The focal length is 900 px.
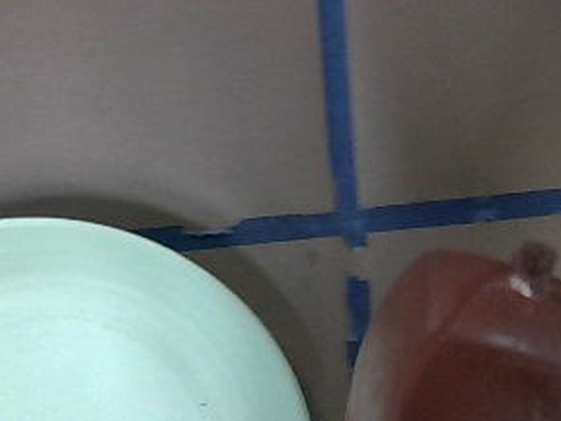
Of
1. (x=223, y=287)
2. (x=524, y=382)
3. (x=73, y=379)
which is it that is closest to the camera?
(x=524, y=382)

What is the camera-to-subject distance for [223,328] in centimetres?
34.4

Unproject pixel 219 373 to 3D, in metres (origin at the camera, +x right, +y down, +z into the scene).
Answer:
(-0.023, 0.063, 0.351)

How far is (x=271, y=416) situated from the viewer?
1.135ft

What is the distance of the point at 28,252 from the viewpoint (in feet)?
1.128

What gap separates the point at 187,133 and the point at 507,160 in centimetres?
12.3

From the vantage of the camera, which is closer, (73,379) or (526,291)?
(526,291)

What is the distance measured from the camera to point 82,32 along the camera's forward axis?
0.344 metres

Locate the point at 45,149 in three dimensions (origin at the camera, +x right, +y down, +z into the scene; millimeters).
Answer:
(-87, -23, 350)

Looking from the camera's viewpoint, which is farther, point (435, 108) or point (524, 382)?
point (435, 108)

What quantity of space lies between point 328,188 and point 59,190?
0.101 m

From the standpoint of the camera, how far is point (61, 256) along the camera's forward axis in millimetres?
345

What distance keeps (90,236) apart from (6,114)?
0.190 ft

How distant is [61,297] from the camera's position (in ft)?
1.157

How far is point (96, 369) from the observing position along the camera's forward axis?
14.02 inches

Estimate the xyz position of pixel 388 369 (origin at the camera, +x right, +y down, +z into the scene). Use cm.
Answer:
(2.0, 3.0, 16.7)

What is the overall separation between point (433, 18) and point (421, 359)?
8.26 inches

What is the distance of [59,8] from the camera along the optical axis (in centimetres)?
34.3

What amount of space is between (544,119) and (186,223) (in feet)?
0.470

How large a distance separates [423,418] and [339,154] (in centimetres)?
20.2

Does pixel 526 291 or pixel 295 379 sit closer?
pixel 526 291

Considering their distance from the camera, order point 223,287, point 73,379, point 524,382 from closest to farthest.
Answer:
point 524,382 → point 223,287 → point 73,379

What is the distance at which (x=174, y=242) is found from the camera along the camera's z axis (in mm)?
353
